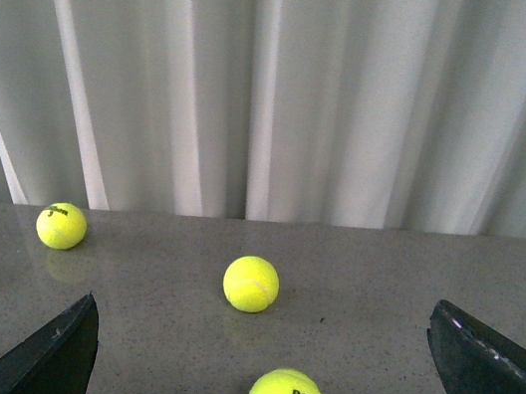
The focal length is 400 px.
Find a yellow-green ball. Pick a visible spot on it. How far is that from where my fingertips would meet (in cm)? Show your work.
Where the fingertips would meet: at (255, 308), depth ≈ 10.0 cm
Yellow-green ball: at (251, 282), depth ≈ 45.3 cm
Forward = object depth - fingertip depth = 45.3 - 10.0 = 35.3 cm
Right of the fingertips ≈ 2.3 cm
Down from the fingertips ≈ 4.9 cm
Distance = sqrt(forward^2 + right^2 + down^2) = sqrt(35.3^2 + 2.3^2 + 4.9^2) = 35.7 cm
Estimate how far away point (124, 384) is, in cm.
39.0
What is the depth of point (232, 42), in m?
0.555
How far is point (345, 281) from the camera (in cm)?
54.2
